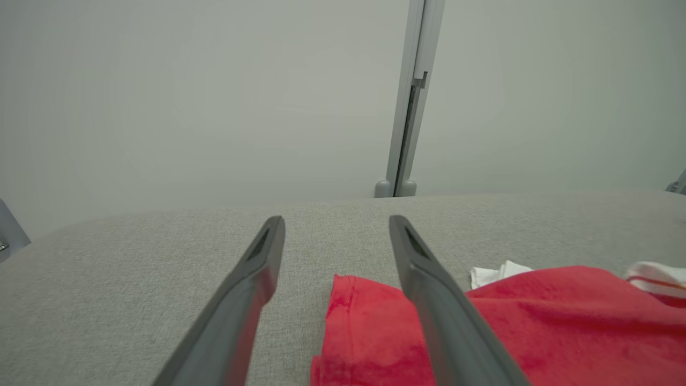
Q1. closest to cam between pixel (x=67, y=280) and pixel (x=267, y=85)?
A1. pixel (x=67, y=280)

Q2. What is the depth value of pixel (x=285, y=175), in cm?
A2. 66.1

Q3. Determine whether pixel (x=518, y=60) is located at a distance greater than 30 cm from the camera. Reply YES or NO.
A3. YES.

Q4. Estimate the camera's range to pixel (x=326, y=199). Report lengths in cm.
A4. 70.8

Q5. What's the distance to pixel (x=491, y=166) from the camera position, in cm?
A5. 72.6

